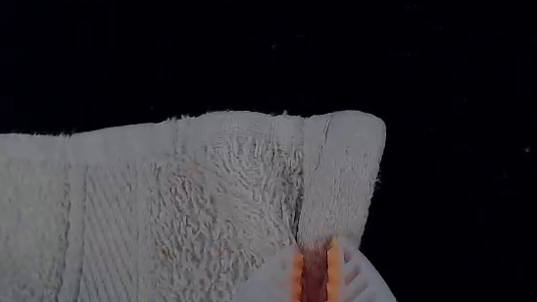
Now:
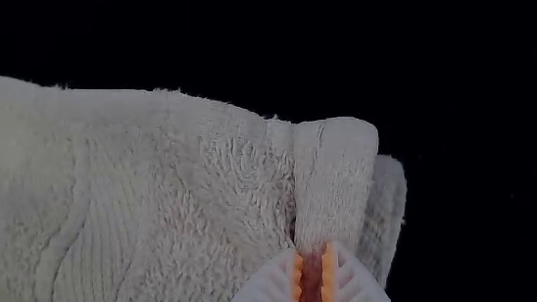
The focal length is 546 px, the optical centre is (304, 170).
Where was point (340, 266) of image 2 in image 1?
moved
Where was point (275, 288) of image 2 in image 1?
moved
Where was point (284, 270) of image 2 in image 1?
moved
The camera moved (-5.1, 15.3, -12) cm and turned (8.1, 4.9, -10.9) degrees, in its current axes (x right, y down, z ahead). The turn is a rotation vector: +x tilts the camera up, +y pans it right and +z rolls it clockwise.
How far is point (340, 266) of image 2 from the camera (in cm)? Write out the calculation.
Match in image 1: it moved, so can't triangulate
Estimated depth ≈ 12.0 cm
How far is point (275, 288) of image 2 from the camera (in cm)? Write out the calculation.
Match in image 1: it moved, so can't triangulate
Estimated depth ≈ 11.5 cm
